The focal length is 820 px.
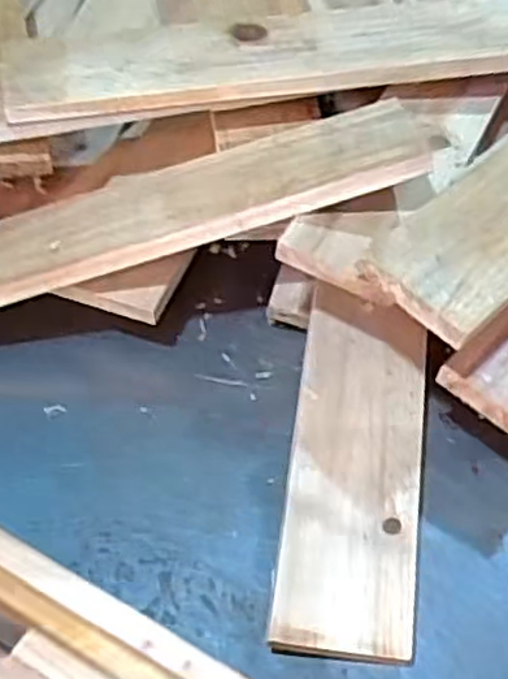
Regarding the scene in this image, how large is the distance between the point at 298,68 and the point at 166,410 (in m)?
0.25

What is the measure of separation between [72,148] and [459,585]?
44.2cm

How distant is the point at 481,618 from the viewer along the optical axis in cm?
45.1

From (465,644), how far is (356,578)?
0.239 ft

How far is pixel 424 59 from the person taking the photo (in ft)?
1.91

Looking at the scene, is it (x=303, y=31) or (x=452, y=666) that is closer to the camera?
(x=452, y=666)

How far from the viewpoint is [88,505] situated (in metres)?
0.50

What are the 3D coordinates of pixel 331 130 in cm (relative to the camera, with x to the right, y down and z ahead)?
(5.2, -13.6, 54.4)

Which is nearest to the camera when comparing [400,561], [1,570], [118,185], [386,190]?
[1,570]

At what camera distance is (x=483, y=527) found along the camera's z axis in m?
0.49

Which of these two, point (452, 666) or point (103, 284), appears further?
point (103, 284)

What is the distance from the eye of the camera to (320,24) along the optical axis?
2.005 feet

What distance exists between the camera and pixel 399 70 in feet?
1.91

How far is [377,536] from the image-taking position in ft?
1.51

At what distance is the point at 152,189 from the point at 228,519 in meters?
0.22

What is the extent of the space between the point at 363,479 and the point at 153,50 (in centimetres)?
32.5

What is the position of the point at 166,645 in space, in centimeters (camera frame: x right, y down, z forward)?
(-4.0, 14.1, 37.1)

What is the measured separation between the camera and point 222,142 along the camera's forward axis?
59.2cm

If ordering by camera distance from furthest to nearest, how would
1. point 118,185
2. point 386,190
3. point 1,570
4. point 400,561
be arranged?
point 118,185, point 386,190, point 400,561, point 1,570

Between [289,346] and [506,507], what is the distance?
0.18 meters

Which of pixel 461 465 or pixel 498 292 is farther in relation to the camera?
pixel 461 465

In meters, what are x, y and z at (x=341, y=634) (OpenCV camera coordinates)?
(0.047, 0.159, 0.428)

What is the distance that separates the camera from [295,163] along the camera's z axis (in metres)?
0.53
